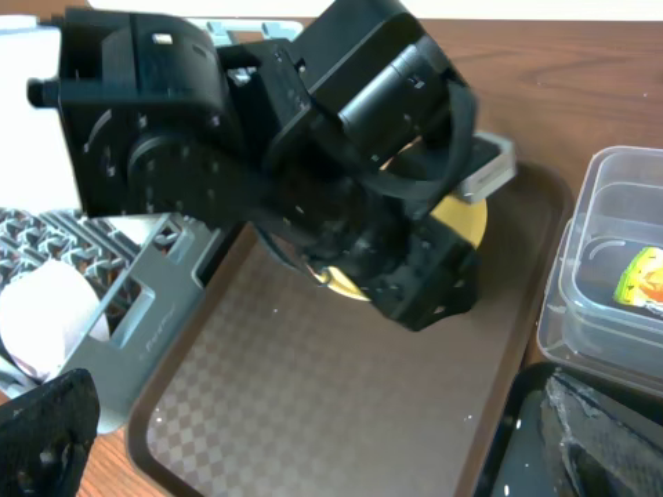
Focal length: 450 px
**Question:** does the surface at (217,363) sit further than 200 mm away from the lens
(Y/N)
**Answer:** Y

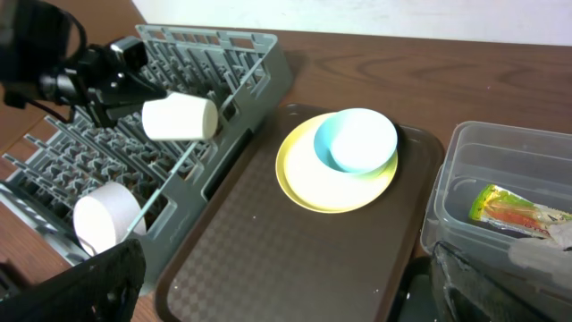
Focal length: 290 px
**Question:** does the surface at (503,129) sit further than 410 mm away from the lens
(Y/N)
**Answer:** N

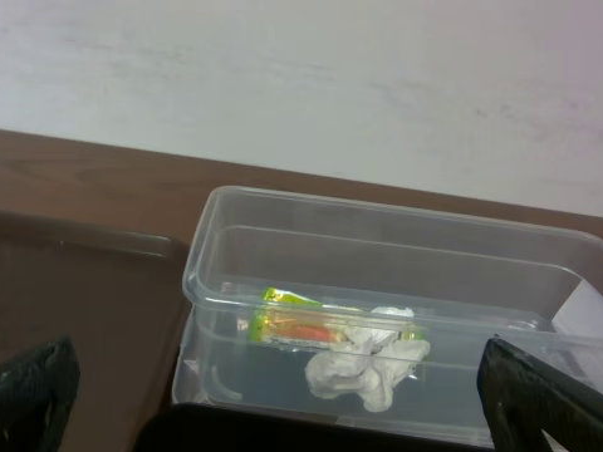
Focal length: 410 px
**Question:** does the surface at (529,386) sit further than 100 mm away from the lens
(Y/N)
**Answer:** N

